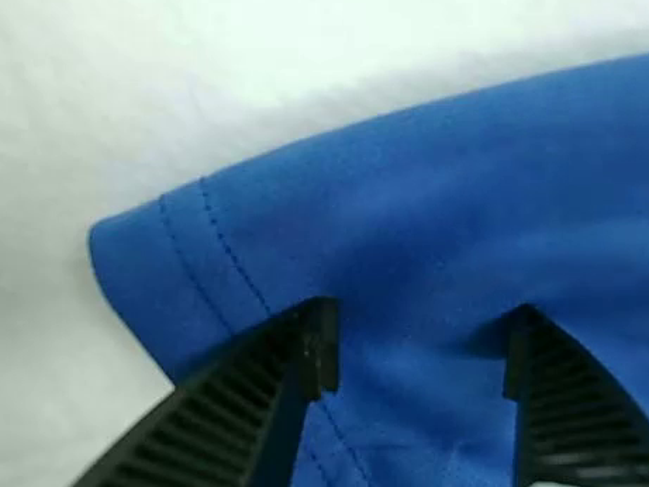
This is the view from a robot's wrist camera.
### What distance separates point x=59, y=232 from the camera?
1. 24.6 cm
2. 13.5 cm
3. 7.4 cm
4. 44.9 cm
2. 13.5 cm

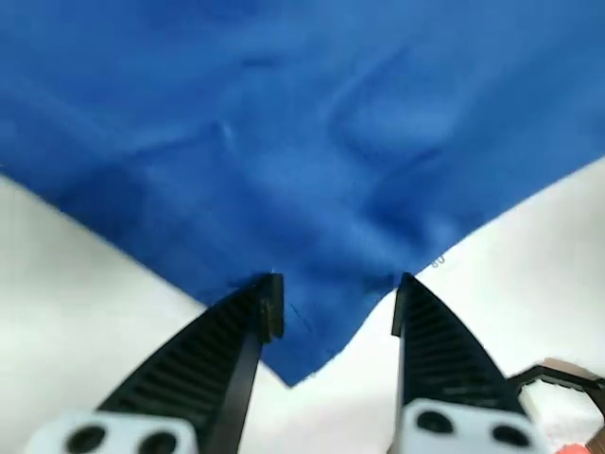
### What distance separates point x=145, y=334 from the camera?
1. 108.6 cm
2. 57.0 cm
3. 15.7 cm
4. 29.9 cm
3. 15.7 cm

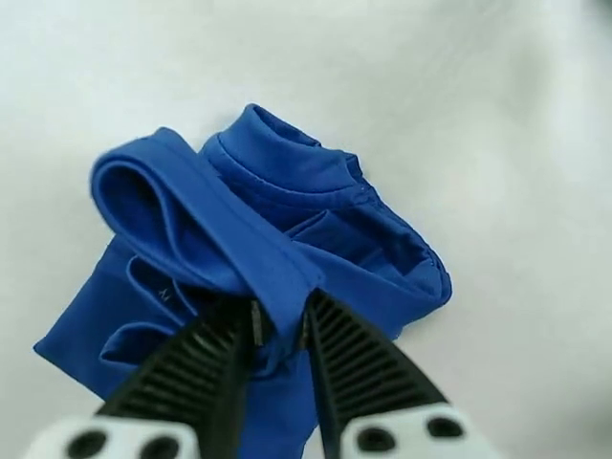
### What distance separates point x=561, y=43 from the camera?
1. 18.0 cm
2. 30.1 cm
1. 18.0 cm

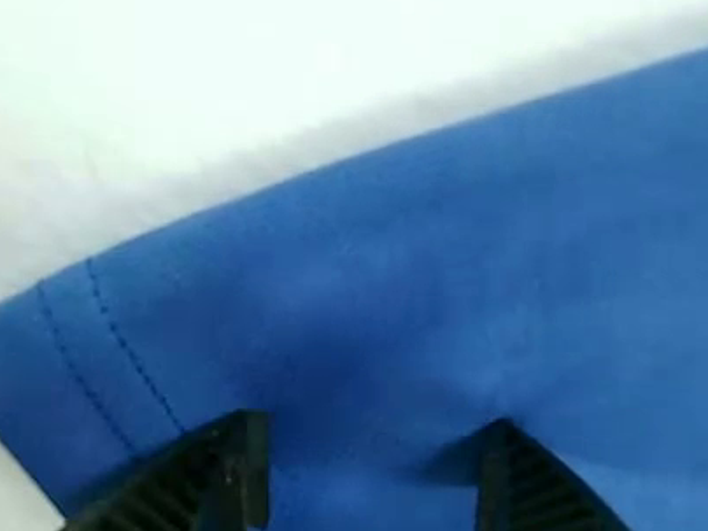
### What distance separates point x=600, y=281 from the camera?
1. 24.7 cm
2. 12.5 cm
2. 12.5 cm

